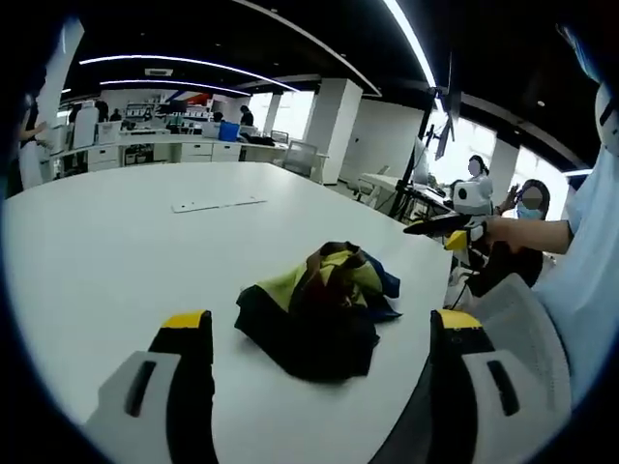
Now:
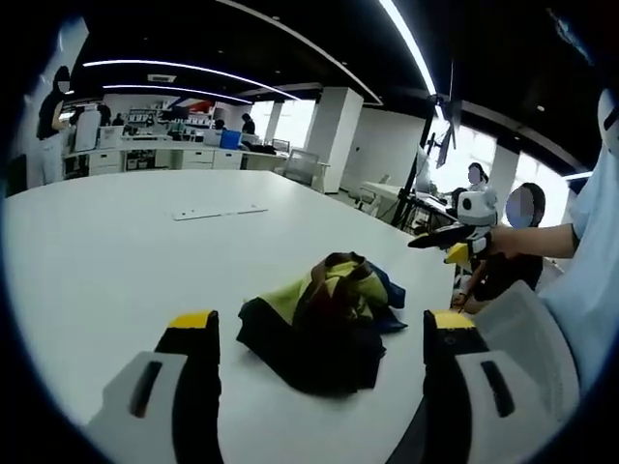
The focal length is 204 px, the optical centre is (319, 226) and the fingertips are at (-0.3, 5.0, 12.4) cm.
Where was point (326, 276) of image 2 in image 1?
[321, 265]
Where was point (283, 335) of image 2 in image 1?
[280, 323]
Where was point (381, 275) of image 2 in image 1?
[375, 265]
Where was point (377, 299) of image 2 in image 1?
[372, 288]
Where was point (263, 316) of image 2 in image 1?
[260, 303]
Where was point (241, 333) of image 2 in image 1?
[238, 320]
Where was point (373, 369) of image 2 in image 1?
[367, 357]
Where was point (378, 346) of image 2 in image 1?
[372, 334]
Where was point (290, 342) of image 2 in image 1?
[287, 330]
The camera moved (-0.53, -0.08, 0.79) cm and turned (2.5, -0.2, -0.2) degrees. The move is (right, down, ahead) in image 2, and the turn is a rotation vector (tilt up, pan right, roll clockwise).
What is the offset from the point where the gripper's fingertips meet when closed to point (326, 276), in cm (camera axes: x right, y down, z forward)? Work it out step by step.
Match in image 1: (321, 265)
Lens distortion: small
With the camera's turn undone = (321, 265) rotated by (-2.5, 0.2, 0.2) degrees = (322, 274)
Parallax in x = 322 − 326 = -4 px, too small to triangulate
Depth by eye ≈ 23.5 cm
Right of the camera = (x − centre x) × depth / focal length = (326 − 319) × 23.5 / 204 = 0.8 cm
Down from the camera = (y − centre y) × depth / focal length = (276 − 226) × 23.5 / 204 = 5.8 cm
Offset = (right, down, depth) − fingertips = (0.8, 5.8, 23.5) − (-0.3, 5.0, 12.4) = (1.1, 0.8, 11.1) cm
Is that point where the fingertips would close? no
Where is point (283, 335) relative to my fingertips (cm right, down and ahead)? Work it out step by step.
Match in image 1: (280, 323)
Lens distortion: too large to triangulate
Depth by eye ≈ 19.6 cm
Right of the camera ≈ -3.8 cm
Down from the camera ≈ 11.9 cm
Offset = (right, down, depth) − fingertips = (-3.8, 11.9, 19.6) − (-0.3, 5.0, 12.4) = (-3.5, 6.9, 7.2) cm
Is that point where the fingertips would close? no
